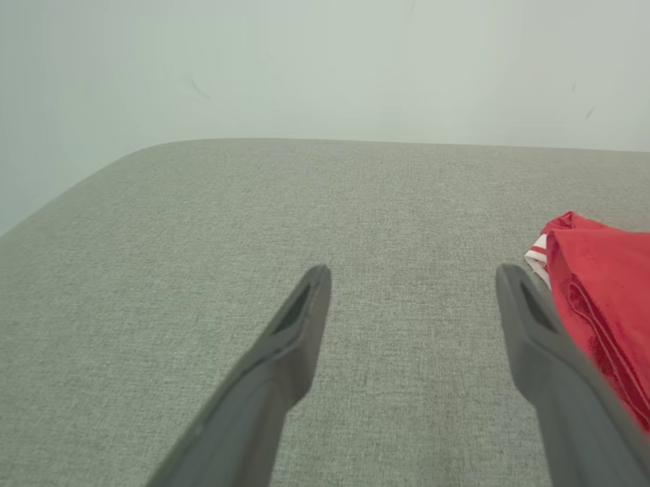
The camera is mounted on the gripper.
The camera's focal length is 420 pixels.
If I'm looking through this camera, how far away is pixel (210, 62)?
A: 36.6 in
B: 25.2 in
B
Please tell me the depth of pixel (83, 312) as seen from the camera.
A: 19.4 in
B: 10.4 in
B
What is the depth value of pixel (462, 52)?
A: 22.1 in
B: 44.7 in
C: 10.9 in
D: 90.5 in
A
how far apart pixel (466, 434) and pixel (526, 307)
A: 4.4 in
B: 6.2 in
A
In this picture, how far from the camera is pixel (563, 211)?
A: 11.4 in
B: 5.5 in
A
In this picture, how far from the camera is pixel (526, 307)?
A: 10.7 in
B: 4.8 in
C: 7.2 in
D: 3.2 in
D
Of pixel (466, 434) and pixel (38, 296), which lies nearer to the camera?
A: pixel (466, 434)
B: pixel (38, 296)
A
Between pixel (462, 52) and pixel (563, 211), how far is it?
A: 23.0 in
B: 14.4 in
B
